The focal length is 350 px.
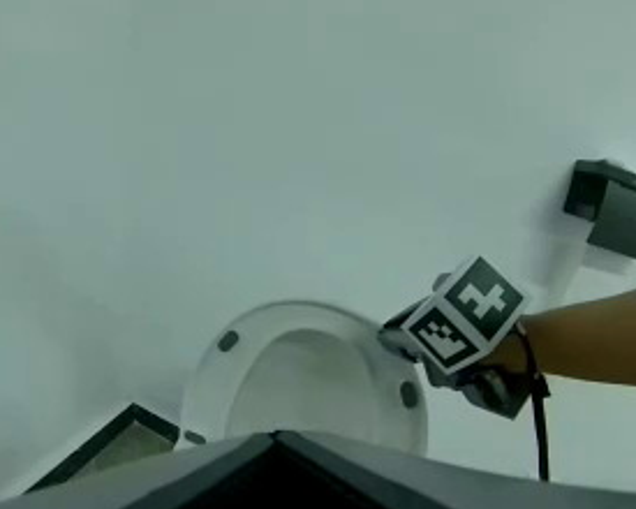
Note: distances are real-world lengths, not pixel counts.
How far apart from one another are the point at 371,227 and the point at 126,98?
0.677 m

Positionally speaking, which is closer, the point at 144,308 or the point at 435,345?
the point at 435,345

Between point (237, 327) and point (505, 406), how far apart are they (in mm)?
358

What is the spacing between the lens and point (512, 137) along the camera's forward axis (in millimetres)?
591

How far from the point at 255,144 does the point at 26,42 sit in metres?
0.511

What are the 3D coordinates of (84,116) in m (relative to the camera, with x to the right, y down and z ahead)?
(-0.519, -0.324, 0.657)

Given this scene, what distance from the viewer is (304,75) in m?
0.652

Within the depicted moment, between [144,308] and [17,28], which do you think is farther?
[144,308]

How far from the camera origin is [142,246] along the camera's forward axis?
0.853 metres

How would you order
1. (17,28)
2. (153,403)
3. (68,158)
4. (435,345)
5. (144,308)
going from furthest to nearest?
(153,403), (144,308), (68,158), (17,28), (435,345)

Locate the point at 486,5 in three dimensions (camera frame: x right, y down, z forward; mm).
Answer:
(315, -441, 540)

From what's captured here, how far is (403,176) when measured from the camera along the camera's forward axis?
2.157 feet

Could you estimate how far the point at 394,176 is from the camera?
2.172 feet

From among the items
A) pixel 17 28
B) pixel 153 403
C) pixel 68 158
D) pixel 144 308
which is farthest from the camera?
pixel 153 403

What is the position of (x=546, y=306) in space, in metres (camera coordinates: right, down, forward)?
(0.445, 0.096, 0.631)

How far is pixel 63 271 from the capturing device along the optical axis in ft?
2.286

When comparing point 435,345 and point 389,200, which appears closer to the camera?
point 435,345

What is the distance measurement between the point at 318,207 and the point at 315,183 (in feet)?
0.155

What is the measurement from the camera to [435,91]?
60.4cm

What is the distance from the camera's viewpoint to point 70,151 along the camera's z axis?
25.42 inches

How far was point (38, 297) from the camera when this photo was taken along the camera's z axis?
0.637 meters

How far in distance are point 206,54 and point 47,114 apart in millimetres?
367

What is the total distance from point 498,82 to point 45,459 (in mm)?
1386
